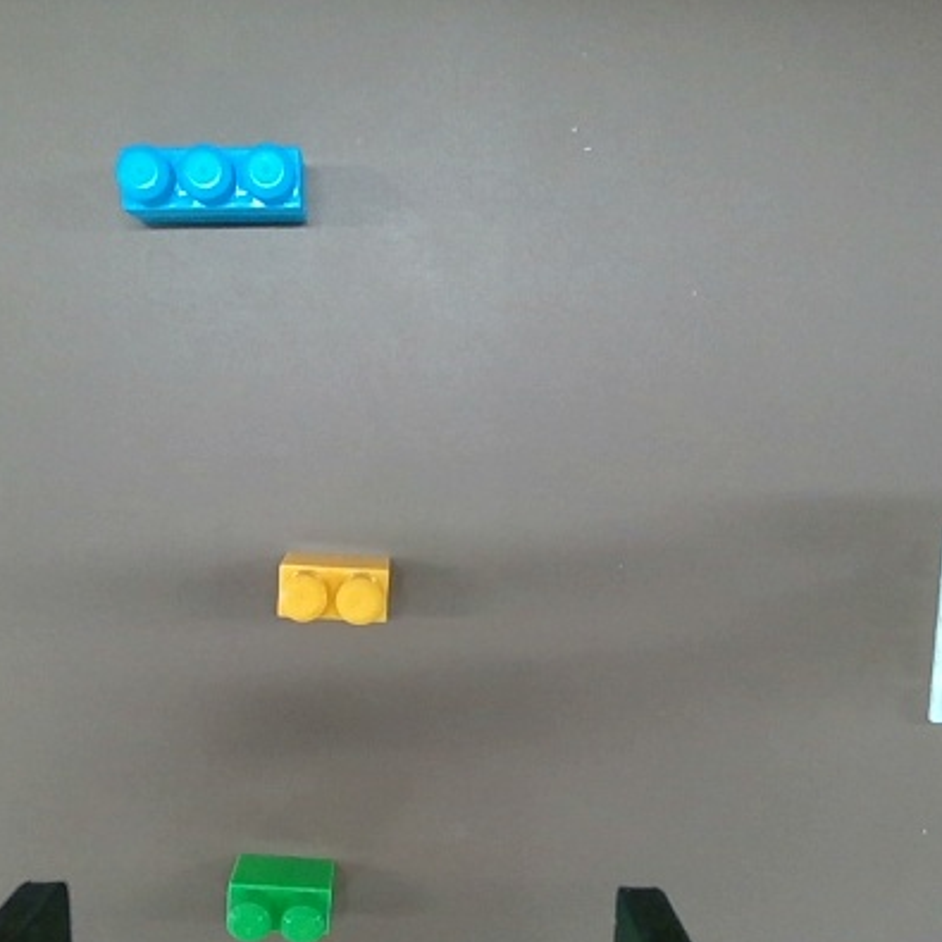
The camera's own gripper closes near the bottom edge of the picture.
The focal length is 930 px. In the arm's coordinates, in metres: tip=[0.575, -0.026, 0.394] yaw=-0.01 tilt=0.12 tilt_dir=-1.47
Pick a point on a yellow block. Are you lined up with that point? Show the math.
Yellow block: pixel (315, 585)
Spot straight below the gripper: (378, 522)
Error right in the image ≈ -0.035 m
Error up in the image ≈ -0.027 m
Image right, in the arm's axes = (cos(yaw), sin(yaw)) = (cos(-0.01), sin(-0.01)) = (1.000, -0.010)
Image up, in the arm's axes = (-sin(yaw), cos(yaw)) = (0.010, 1.000)
Move = error right × image right + error up × image up = -0.035 × (1.000, -0.010) + (-0.027) × (0.010, 1.000) = (-0.035, -0.027) m
New position = tip + move = (0.575, -0.026) + (-0.035, -0.027) = (0.540, -0.053) m
Distance to move = √((-0.035)² + (-0.027)²) = 0.044 m
Lined up (within 0.02 m)? 0.044 ≥ 0.02, so no
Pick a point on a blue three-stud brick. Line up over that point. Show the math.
Blue three-stud brick: pixel (199, 184)
Spot straight below the gripper: (378, 522)
Error right in the image ≈ -0.088 m
Error up in the image ≈ 0.186 m
Image right, in the arm's axes = (cos(yaw), sin(yaw)) = (cos(-0.01), sin(-0.01)) = (1.000, -0.010)
Image up, in the arm's axes = (-sin(yaw), cos(yaw)) = (0.010, 1.000)
Move = error right × image right + error up × image up = -0.088 × (1.000, -0.010) + 0.186 × (0.010, 1.000) = (-0.086, 0.187) m
New position = tip + move = (0.575, -0.026) + (-0.086, 0.187) = (0.489, 0.161) m
Distance to move = √((-0.086)² + 0.187²) = 0.206 m
Already lined up (within 0.02 m)? 0.206 ≥ 0.02, so no
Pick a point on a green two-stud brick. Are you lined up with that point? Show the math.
Green two-stud brick: pixel (280, 893)
Spot straight below the gripper: (378, 522)
Error right in the image ≈ -0.065 m
Error up in the image ≈ -0.223 m
Image right, in the arm's axes = (cos(yaw), sin(yaw)) = (cos(-0.01), sin(-0.01)) = (1.000, -0.010)
Image up, in the arm's axes = (-sin(yaw), cos(yaw)) = (0.010, 1.000)
Move = error right × image right + error up × image up = -0.065 × (1.000, -0.010) + (-0.223) × (0.010, 1.000) = (-0.067, -0.222) m
New position = tip + move = (0.575, -0.026) + (-0.067, -0.222) = (0.508, -0.248) m
Distance to move = √((-0.067)² + (-0.222)²) = 0.232 m
Lined up (within 0.02 m)? 0.232 ≥ 0.02, so no
